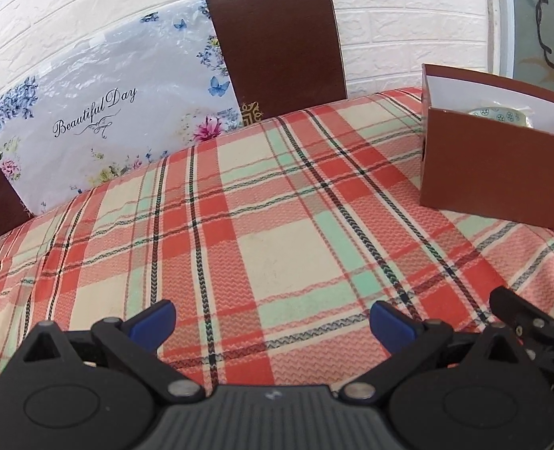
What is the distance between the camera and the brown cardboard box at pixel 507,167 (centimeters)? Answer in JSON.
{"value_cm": 20.5}
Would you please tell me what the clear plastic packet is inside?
The plastic packet is inside the open brown box.
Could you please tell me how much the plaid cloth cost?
I'm afraid the photo can't tell me what the cloth cost.
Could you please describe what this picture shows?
A black gripper with blue pads reaches over a surface covered in red, cream and green plaid cloth, with a brown open box holding a plastic packet on the right and a white floral item reading "Beautiful Day" at the back, near a white brick wall.
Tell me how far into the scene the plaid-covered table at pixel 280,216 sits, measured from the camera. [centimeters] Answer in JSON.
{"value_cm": 31.3}
